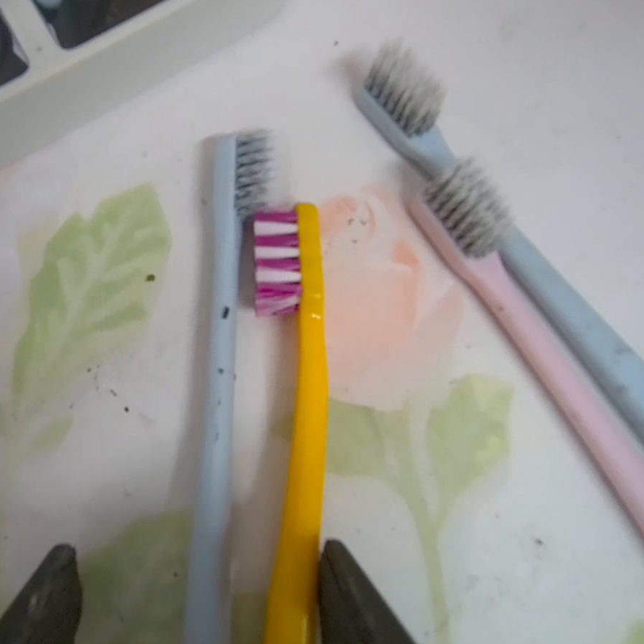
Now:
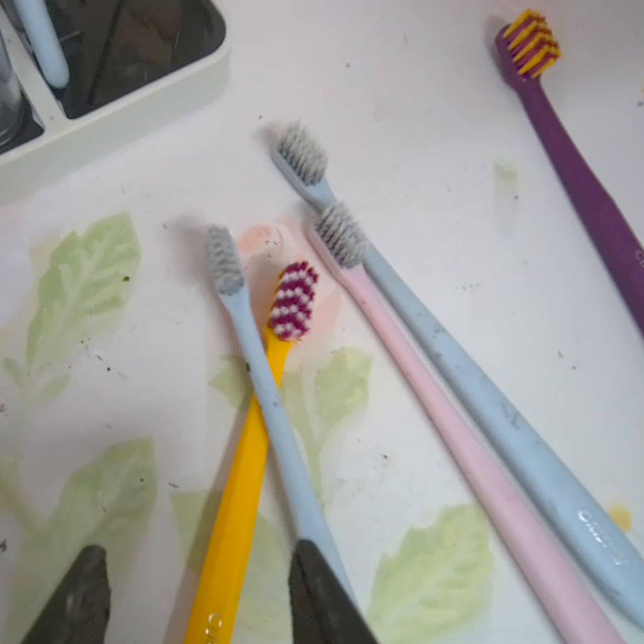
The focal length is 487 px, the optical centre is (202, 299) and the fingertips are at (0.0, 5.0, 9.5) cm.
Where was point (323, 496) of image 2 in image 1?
[446, 604]
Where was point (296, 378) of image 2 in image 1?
[399, 422]
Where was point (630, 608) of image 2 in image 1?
out of view
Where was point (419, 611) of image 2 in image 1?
out of view
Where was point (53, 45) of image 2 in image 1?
out of view
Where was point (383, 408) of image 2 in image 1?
[533, 466]
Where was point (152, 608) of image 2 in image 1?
out of view
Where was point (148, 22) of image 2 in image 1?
out of view
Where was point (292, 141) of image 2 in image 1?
[390, 71]
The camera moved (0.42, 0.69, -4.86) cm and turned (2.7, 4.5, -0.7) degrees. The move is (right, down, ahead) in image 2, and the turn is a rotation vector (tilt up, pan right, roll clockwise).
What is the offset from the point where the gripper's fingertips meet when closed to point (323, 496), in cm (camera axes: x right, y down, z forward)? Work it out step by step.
Same point in image 1: (446, 604)
Lens distortion: small
With the camera's turn undone = (446, 604) rotated by (-2.7, -4.5, 0.7) degrees = (403, 628)
Parallax in y = 628 - 496 = 132 px
Pixels from centre = 628 - 299 = 329 px
Depth = (focal length * move down - pixels from centre * move ahead) / parallax = (487 * 0.69 - 329 * (-4.86)) / 132 = (336.03 - (-1598.94)) / 132 = 1934.97 / 132 = 14.7 cm
Right of the camera ≈ 3.7 cm
Down from the camera ≈ 5.6 cm
Offset = (right, down, depth) - fingertips = (3.7, 5.6, 14.7) - (0.0, 5.0, 9.5) = (3.7, 0.6, 5.2) cm
If I closed now, would that point be between the fingertips? no
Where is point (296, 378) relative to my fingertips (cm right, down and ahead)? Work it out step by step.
Same point in image 1: (399, 422)
Lens distortion: small
With the camera's turn undone = (399, 422) rotated by (-2.7, -4.5, 0.7) degrees = (356, 445)
Parallax in y = 445 - 378 = 67 px
Pixels from centre = 445 - 299 = 146 px
Depth = (focal length * move down - pixels from centre * move ahead) / parallax = (487 * 0.69 - 146 * (-4.86)) / 67 = (336.03 - (-709.56)) / 67 = 1045.59 / 67 = 15.6 cm
Right of the camera = (x - centre x) * depth / focal length = (296 - 202) * 15.6 / 487 = 3.0 cm
Down from the camera = (y - centre y) * depth / focal length = (378 - 299) * 15.6 / 487 = 2.5 cm
Offset = (right, down, depth) - fingertips = (3.0, 2.5, 15.6) - (0.0, 5.0, 9.5) = (3.0, -2.5, 6.1) cm
If I closed now, would that point be between the fingertips? no
